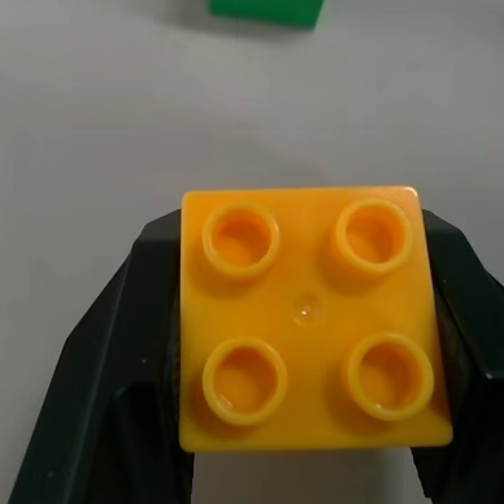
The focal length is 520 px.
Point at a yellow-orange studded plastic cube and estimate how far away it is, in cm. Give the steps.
Location: (311, 342)
Edge pixels: (309, 190), (316, 447)
Size in the image = √((316 − 309)² + (447 − 190)²) = 257 px
True size ≈ 3.3 cm
Depth = focal length × true size ÷ size in the image = 520 × 3.3 ÷ 257 = 6.7 cm
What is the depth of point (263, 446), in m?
0.062
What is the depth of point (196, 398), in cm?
6.4
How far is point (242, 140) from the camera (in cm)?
12.4
